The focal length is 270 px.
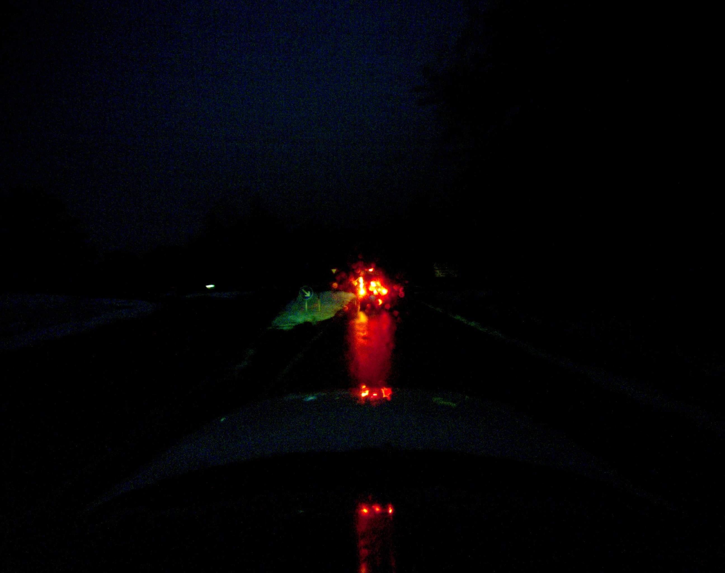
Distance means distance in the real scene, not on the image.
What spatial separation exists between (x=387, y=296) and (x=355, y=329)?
730cm

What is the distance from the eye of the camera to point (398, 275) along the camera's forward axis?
70.5m

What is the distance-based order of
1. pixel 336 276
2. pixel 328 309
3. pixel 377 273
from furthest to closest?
1. pixel 336 276
2. pixel 377 273
3. pixel 328 309

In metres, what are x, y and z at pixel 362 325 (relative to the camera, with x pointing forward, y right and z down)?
(9.77, -0.18, 1.46)

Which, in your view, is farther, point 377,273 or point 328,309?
point 377,273

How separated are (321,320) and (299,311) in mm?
1324

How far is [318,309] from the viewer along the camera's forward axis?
1292 centimetres

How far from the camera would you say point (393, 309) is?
15.6 meters

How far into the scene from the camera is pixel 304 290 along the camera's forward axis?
11.9 meters

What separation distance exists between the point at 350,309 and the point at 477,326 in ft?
26.2

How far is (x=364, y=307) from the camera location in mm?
15913

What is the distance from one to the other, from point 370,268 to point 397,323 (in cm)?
1853

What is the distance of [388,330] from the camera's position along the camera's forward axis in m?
8.70

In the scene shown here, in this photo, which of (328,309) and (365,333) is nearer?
(365,333)

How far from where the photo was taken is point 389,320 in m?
10.9

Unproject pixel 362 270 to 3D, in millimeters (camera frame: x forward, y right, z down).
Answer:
(28366, -537, -1479)

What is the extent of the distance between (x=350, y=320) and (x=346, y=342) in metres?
3.78

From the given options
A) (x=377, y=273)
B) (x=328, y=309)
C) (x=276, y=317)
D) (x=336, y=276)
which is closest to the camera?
(x=276, y=317)

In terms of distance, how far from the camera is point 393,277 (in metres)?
70.2

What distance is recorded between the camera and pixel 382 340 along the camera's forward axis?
23.6ft

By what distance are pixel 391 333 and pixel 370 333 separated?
64cm

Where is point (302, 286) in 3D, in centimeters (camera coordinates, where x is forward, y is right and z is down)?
(1193, -285, 9)
